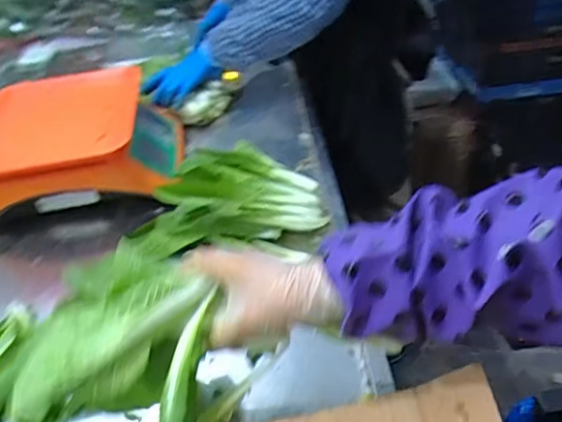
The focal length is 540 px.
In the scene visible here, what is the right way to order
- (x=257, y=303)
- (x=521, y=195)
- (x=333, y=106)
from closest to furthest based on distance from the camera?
(x=521, y=195)
(x=257, y=303)
(x=333, y=106)

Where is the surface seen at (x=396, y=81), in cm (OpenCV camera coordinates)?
(21.6, -24.2, 101.6)

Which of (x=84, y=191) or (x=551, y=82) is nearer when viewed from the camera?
(x=84, y=191)

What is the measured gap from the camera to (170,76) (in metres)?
0.95

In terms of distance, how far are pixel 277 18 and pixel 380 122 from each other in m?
0.39

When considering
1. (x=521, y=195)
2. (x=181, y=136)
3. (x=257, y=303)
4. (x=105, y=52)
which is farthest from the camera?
(x=105, y=52)

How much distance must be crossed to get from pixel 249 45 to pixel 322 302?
0.59 m

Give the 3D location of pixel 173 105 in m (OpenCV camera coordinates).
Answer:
(-0.187, -0.185, 0.952)

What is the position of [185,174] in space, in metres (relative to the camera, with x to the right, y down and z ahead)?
(-0.114, -0.043, 0.647)

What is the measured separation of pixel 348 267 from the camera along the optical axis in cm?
37.7

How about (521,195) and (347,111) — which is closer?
(521,195)

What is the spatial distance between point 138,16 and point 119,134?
0.72 metres

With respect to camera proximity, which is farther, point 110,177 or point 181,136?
point 181,136

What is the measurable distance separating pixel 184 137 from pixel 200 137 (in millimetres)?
28

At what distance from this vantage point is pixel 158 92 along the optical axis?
0.96 meters

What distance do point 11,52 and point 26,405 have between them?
3.541 feet

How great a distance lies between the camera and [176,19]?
4.327 ft

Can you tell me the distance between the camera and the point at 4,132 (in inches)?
28.82

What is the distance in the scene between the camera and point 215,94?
981 mm

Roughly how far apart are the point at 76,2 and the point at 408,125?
2.630 feet

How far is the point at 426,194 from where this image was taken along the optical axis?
40.6 cm

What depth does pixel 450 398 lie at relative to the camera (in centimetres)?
43.9

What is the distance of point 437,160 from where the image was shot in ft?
4.45
